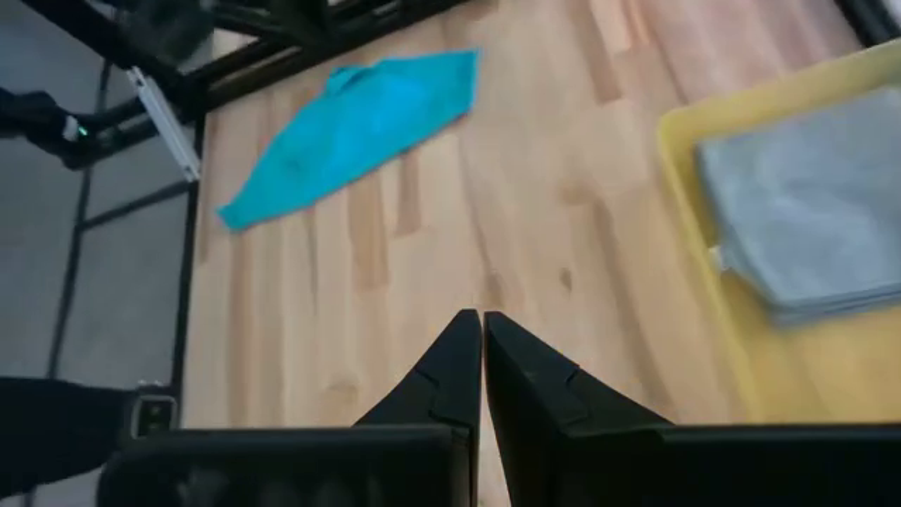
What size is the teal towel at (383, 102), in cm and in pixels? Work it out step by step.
Physical size ≈ 31.6 cm
Opposite edges: (246, 182), (471, 51)
Size in pixels = √((471 − 246)² + (182 − 51)²) = 260 px
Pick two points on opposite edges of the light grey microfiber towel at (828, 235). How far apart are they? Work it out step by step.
Physical size ≈ 15.2 cm
Opposite edges: (796, 118), (849, 310)
Size in pixels = √((849 − 796)² + (310 − 118)²) = 199 px
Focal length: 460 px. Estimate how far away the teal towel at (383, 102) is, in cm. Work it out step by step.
Distance = focal length × physical size / size in pixels = 460 × 31.6 / 260 = 55.9 cm
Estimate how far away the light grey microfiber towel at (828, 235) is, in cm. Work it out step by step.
Distance = focal length × physical size / size in pixels = 460 × 15.2 / 199 = 35.1 cm
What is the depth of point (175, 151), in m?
0.62
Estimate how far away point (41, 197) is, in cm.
217.4
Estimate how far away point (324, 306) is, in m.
0.49
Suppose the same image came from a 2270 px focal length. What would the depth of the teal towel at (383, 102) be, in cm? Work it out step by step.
Distance = focal length × physical size / size in pixels = 2270 × 31.6 / 260 = 275.9 cm
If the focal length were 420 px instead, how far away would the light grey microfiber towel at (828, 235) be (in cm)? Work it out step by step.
Distance = focal length × physical size / size in pixels = 420 × 15.2 / 199 = 32.1 cm
